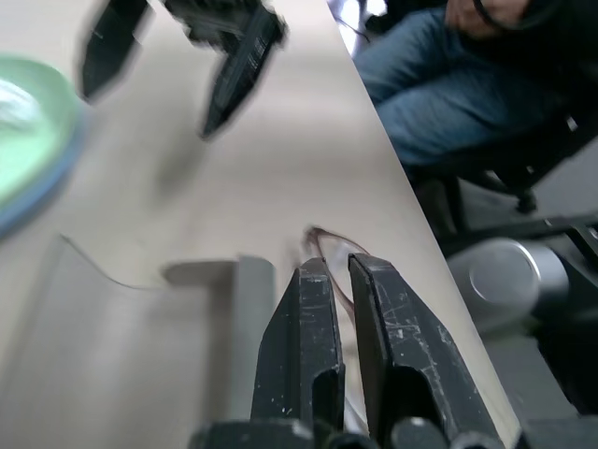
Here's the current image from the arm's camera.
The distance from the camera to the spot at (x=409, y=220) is 23 centimetres.
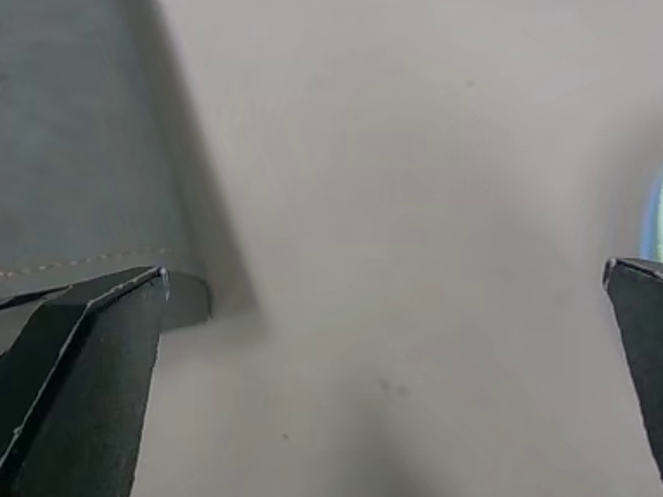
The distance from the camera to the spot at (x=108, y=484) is 8 centimetres.
